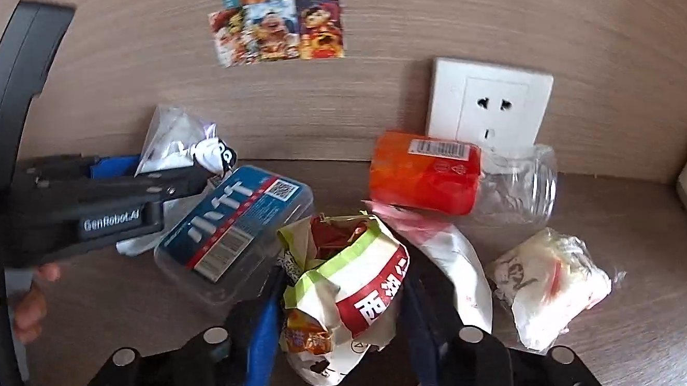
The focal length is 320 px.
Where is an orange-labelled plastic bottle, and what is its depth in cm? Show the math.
Location: (414, 170)
Edge pixels: (371, 164), (479, 182)
Span in the image = sqrt((479 - 371)^2 + (182 - 164)^2) = 109 px
Real span: about 5.5 cm
Depth = focal length * real span / span in the image = 320 * 5.5 / 109 = 16.1 cm
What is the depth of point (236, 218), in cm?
15.9
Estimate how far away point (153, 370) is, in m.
0.067
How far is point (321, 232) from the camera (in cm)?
12.1
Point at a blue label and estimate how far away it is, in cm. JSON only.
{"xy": [250, 201], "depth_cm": 16.7}
